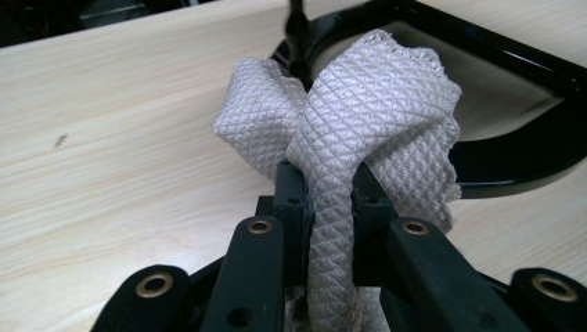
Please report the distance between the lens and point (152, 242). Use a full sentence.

Looking through the camera, point (152, 242) is about 17.9 cm away.

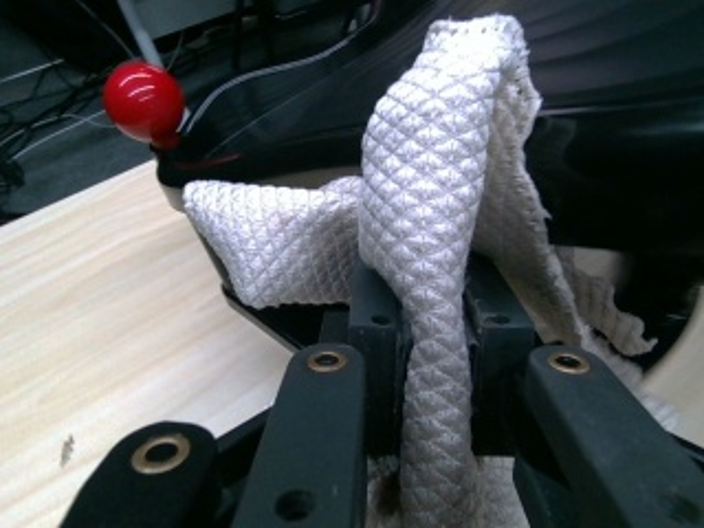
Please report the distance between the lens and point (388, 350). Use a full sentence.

Looking through the camera, point (388, 350) is about 7.9 cm away.

